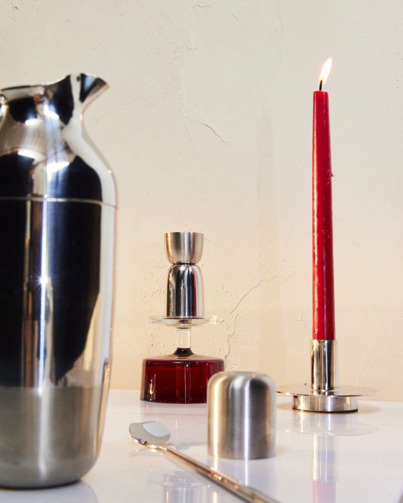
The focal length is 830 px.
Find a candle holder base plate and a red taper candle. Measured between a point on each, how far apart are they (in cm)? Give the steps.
Candle holder base plate: pixel (325, 398), depth ~ 83.1 cm
Red taper candle: pixel (322, 216), depth ~ 85.6 cm
Gap in the image plane ~ 18.3 cm
Depth gap = 85.6 - 83.1 = 2.5 cm
Distance = sqrt(gap in the image plane**2 + depth gap**2) = sqrt(18.3**2 + 2.5**2) = 18.5 cm
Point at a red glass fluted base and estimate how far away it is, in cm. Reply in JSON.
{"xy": [178, 378], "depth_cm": 89.2}
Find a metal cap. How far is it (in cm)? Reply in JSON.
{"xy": [241, 416], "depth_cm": 61.7}
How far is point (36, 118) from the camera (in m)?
0.554
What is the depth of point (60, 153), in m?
0.544
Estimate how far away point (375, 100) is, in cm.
108.2
